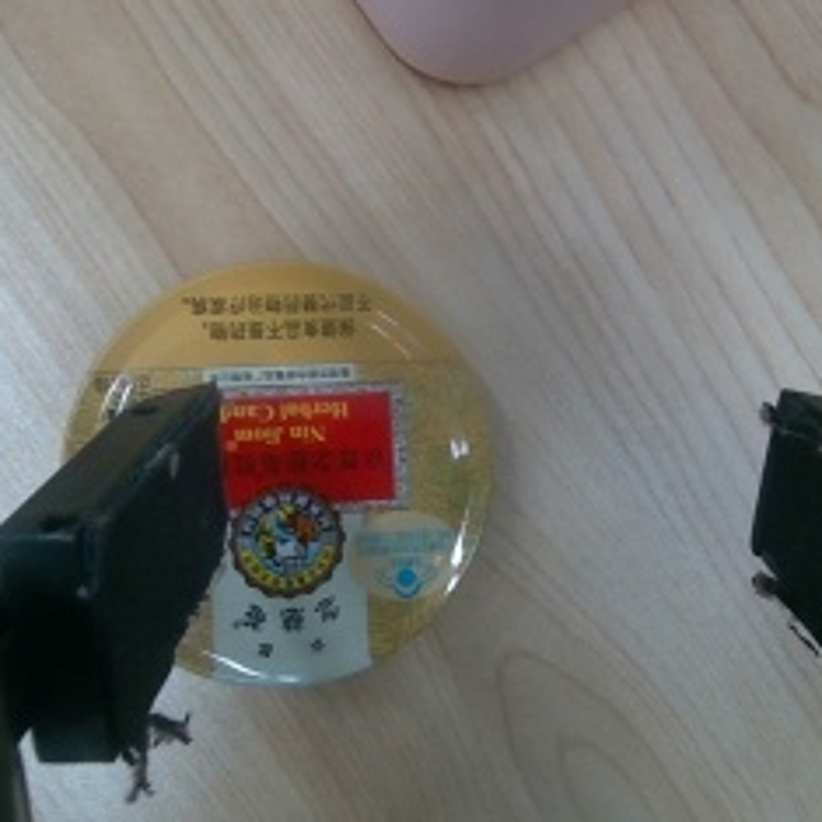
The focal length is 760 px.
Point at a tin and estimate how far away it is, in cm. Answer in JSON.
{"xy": [376, 386], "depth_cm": 12.8}
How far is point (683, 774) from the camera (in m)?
0.156
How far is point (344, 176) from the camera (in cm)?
15.4
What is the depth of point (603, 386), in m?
0.159
